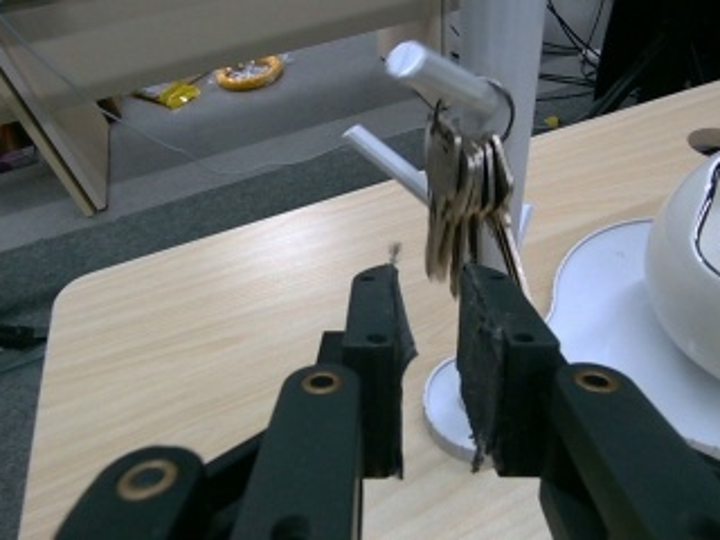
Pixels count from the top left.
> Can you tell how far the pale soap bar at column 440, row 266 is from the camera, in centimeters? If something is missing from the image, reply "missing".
missing
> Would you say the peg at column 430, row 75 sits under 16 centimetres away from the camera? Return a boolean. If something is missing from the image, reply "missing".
True
